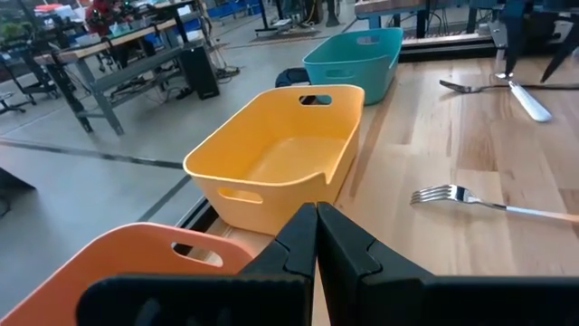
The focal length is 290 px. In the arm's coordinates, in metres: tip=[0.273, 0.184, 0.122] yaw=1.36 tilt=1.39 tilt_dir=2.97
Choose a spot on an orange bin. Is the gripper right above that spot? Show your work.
Orange bin: pixel (281, 154)
Spot straight below the gripper: below the picture
Error right in the picture ≈ -0.048 m
Error up in the picture ≈ 0.269 m
Picture right, in the arm's axes = (cos(yaw), sin(yaw)) = (cos(1.36), sin(1.36)) = (0.209, 0.978)
Picture up, in the arm's axes = (-sin(yaw), cos(yaw)) = (-0.978, 0.209)
Move = error right · picture right + error up · picture up = -0.048 · (0.209, 0.978) + 0.269 · (-0.978, 0.209) = (-0.273, 0.009) m
New position = tip + move = (0.273, 0.184) + (-0.273, 0.009) = (0.000, 0.193) m
Distance to move = √((-0.273)² + 0.009²) = 0.273 m
Lined up (within 0.02 m)? 0.273 ≥ 0.02, so no
